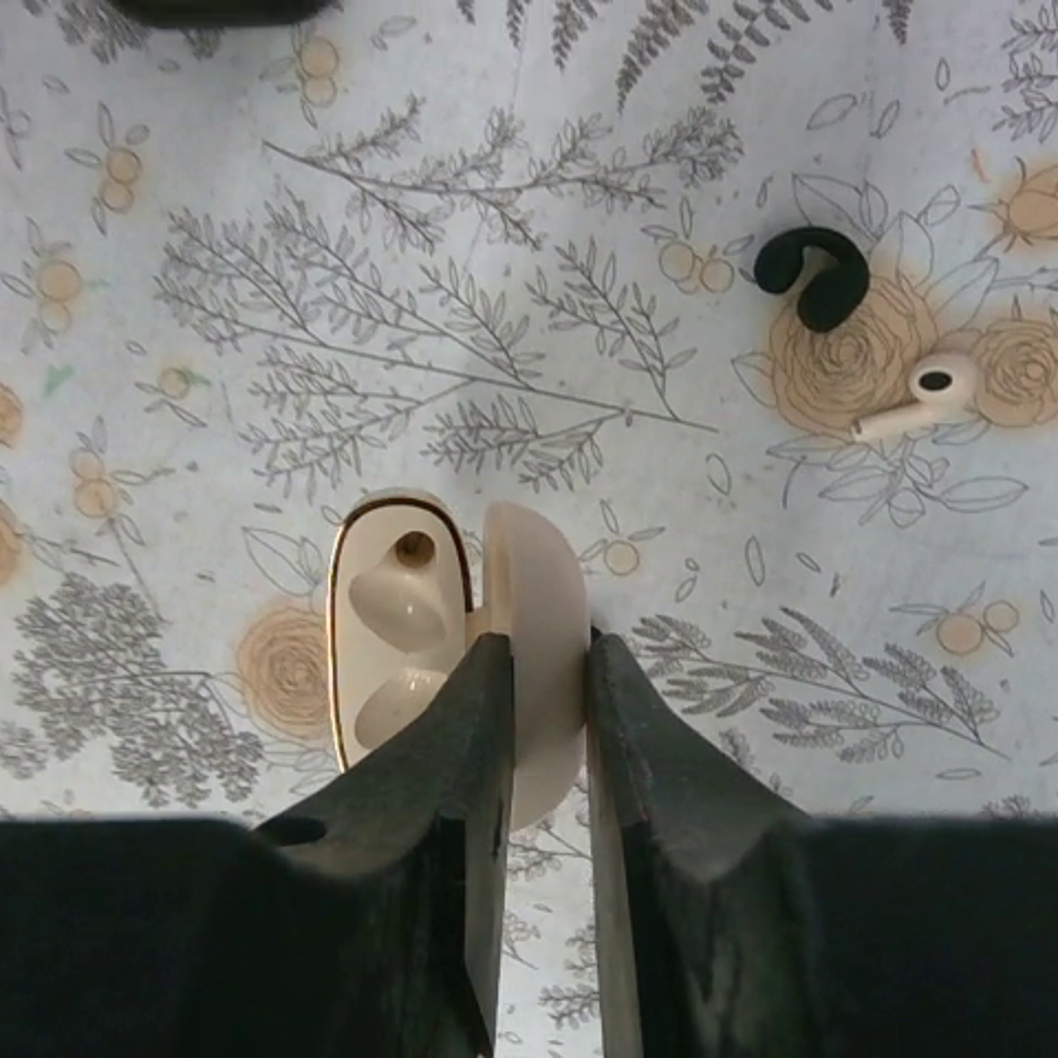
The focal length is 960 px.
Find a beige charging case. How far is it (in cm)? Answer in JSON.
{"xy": [406, 622], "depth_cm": 15.4}
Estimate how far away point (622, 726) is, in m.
0.103
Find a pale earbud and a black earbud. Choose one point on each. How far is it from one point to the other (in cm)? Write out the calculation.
Pale earbud: at (946, 375), depth ≈ 22.0 cm
Black earbud: at (836, 287), depth ≈ 22.4 cm
Gap across the image ≈ 3.2 cm
Depth gap = 22.4 - 22.0 = 0.4 cm
Distance = √(gap across the image² + depth gap²) = √(3.2² + 0.4²) = 3.2 cm
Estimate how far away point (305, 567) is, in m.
0.267
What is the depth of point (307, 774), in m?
0.279
